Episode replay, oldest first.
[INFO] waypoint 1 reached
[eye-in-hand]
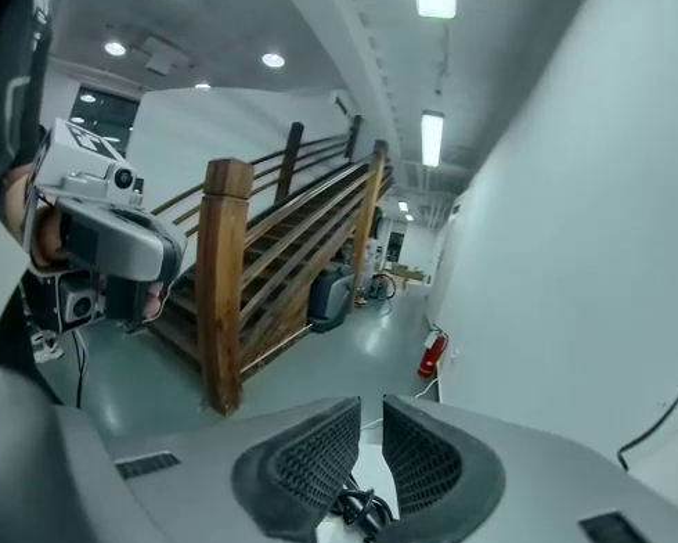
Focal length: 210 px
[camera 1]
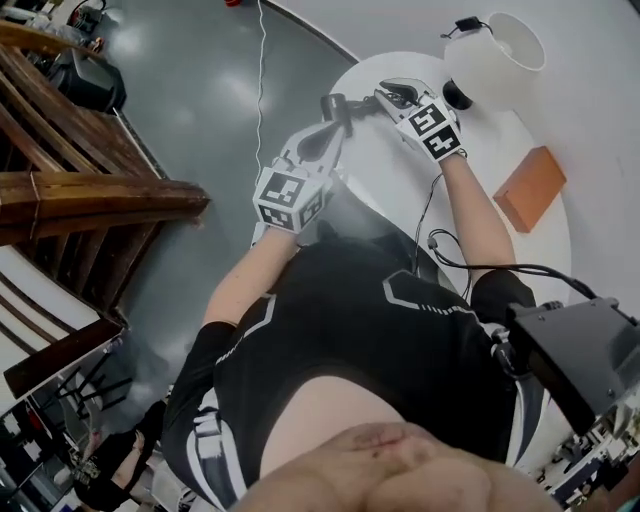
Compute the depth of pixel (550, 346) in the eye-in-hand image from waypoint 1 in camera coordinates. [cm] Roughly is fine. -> 39cm
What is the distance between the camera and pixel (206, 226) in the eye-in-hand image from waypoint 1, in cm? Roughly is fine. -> 85cm
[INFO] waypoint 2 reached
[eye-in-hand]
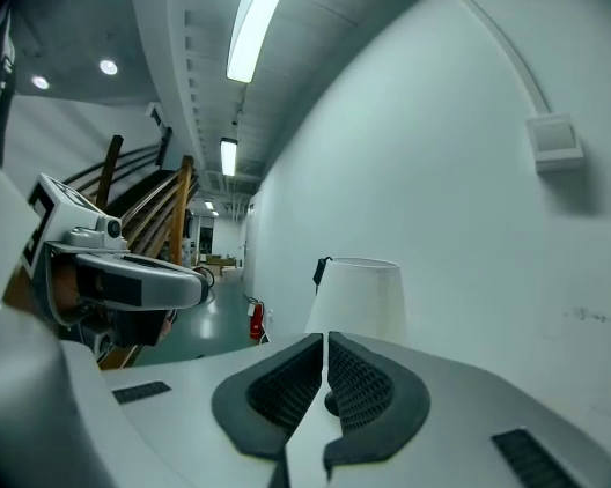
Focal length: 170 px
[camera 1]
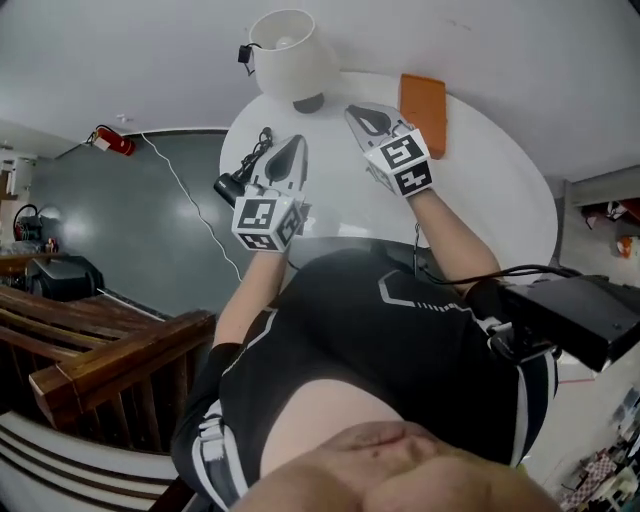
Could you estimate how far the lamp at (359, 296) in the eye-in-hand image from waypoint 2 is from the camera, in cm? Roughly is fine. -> 24cm
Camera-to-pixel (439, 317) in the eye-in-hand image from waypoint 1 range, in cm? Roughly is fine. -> 240cm
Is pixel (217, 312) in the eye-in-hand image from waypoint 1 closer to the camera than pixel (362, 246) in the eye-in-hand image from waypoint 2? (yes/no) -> No
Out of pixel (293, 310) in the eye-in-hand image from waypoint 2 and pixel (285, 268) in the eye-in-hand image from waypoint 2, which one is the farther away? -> Pixel (285, 268) in the eye-in-hand image from waypoint 2
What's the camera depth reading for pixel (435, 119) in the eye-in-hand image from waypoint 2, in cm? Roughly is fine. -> 30cm
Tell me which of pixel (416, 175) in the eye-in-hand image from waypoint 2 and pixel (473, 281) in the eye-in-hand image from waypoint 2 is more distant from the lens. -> Pixel (416, 175) in the eye-in-hand image from waypoint 2
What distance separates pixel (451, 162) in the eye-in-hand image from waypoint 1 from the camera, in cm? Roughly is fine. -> 279cm
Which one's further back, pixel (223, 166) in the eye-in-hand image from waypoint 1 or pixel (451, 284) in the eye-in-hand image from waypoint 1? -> Pixel (451, 284) in the eye-in-hand image from waypoint 1
